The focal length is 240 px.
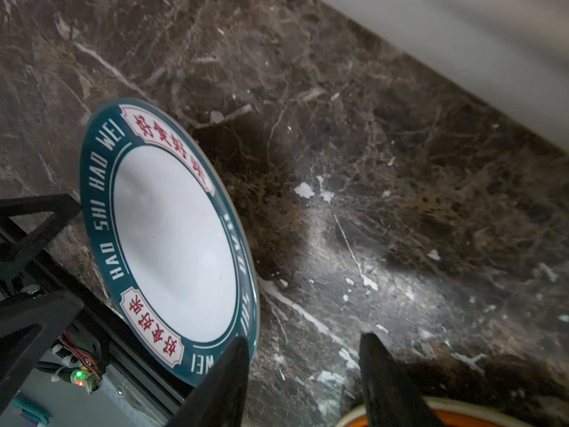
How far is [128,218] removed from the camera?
0.188 meters

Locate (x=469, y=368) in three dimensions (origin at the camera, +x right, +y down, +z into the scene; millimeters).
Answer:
(90, 71, 109)

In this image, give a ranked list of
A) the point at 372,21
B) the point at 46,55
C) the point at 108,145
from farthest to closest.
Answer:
the point at 46,55 → the point at 108,145 → the point at 372,21

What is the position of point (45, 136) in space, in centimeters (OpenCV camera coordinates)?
(-21.0, -6.4, 23.2)

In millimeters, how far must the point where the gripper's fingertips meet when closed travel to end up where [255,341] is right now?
43

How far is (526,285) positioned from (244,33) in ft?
0.532

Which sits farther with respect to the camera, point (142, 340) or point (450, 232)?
point (142, 340)

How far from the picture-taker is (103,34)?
162mm

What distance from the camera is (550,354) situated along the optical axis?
91mm

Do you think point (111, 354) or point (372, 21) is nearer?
point (372, 21)

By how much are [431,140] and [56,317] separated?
0.200 metres

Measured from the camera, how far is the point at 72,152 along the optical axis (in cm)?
21.8

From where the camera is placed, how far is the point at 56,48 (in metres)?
0.187

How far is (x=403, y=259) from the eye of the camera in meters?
0.110

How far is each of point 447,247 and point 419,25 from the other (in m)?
0.083

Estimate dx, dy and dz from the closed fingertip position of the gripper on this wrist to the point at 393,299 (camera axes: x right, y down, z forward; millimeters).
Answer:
(48, -8, 24)

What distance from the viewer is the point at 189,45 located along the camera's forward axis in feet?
0.438

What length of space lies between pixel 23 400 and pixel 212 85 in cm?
80.3

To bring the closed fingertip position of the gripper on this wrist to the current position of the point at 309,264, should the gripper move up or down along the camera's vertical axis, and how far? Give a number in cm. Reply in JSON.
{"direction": "up", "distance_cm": 2.2}

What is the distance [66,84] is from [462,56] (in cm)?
25.6

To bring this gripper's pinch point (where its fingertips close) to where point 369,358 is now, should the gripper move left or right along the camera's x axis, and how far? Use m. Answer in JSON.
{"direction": "right", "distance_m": 0.022}

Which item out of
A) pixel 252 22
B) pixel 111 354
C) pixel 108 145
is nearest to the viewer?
pixel 252 22

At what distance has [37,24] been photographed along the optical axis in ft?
0.622

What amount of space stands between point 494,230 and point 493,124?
3.9 cm

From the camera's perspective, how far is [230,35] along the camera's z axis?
12.0 cm

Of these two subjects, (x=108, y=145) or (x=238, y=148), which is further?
(x=108, y=145)

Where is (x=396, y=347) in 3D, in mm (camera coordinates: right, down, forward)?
(61, 67, 125)
